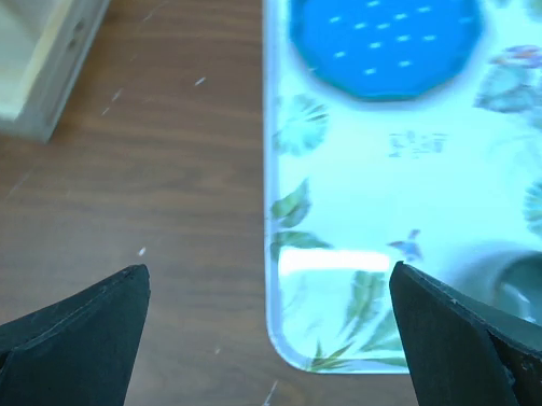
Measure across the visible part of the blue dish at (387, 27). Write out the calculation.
Physical size ≈ 19.5 cm
Edge pixels: (290, 28), (482, 28)
Size in the image = 482 − 290 = 192 px
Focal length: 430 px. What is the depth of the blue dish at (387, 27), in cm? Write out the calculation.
Distance = focal length × physical size ÷ size in the image = 430 × 19.5 ÷ 192 = 43.7 cm
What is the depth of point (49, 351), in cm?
8.3
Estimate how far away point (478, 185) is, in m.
0.404
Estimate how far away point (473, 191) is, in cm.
40.3
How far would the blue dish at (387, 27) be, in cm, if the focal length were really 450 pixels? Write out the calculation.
Distance = focal length × physical size ÷ size in the image = 450 × 19.5 ÷ 192 = 45.7 cm
